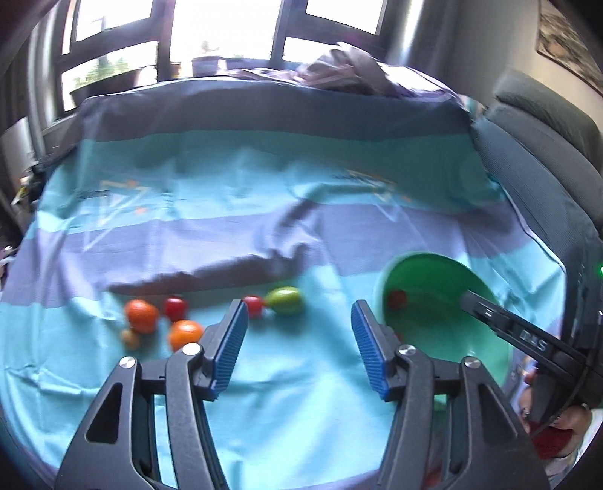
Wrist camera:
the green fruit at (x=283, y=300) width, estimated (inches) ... 1.2
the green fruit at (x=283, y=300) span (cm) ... 4.4
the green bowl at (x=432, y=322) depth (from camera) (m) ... 0.280
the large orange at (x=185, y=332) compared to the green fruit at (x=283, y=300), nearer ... large orange
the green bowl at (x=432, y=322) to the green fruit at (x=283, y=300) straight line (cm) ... 21.3
